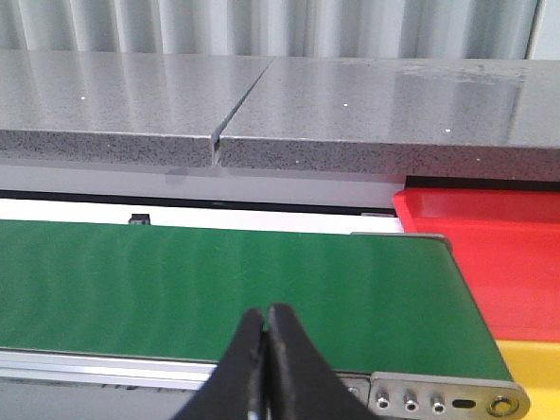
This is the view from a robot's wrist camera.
Input: Which vertical edge of the frame is not the closest one to the red tray @ 493,255, left or right?
Output: left
Input: Which way should a virtual pan shift the view, left or right, so that the yellow tray @ 539,398 drifts toward the centre?
Output: right
